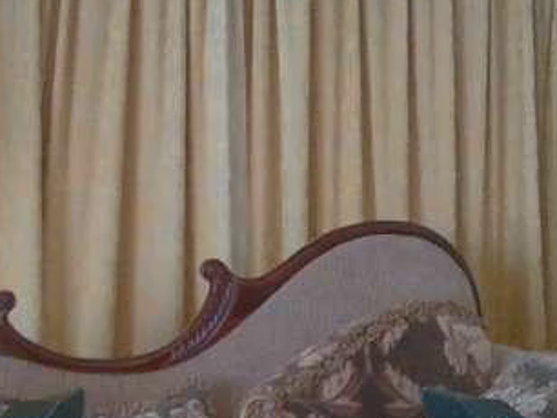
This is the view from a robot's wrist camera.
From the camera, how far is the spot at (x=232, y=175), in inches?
That's 96.6 in.
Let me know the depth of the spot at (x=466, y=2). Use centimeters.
I'd say 280.9 cm.
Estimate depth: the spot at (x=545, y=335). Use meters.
Roughly 2.769 m from the viewpoint.
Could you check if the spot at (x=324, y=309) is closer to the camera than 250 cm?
yes
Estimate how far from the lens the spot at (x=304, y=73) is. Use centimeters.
Its depth is about 258.6 cm.
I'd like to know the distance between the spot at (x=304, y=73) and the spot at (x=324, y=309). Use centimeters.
Estimated: 99.1 cm.
